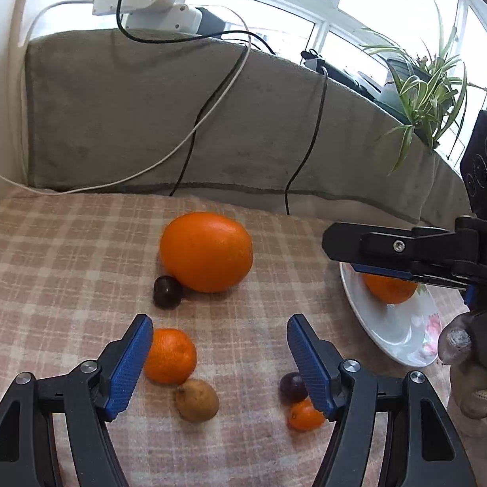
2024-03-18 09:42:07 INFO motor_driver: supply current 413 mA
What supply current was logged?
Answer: The logged supply current was 413 mA.
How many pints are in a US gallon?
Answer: Eight pints
Exceeds 1.3 cm in width: the dark plum at (x=168, y=291)? (Y/N)
Answer: Y
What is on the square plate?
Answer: The plate is round, not square, and it has an orange fruit on it.
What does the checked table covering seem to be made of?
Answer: Woven fabric
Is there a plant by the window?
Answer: Yes, a leafy green plant is by the window.
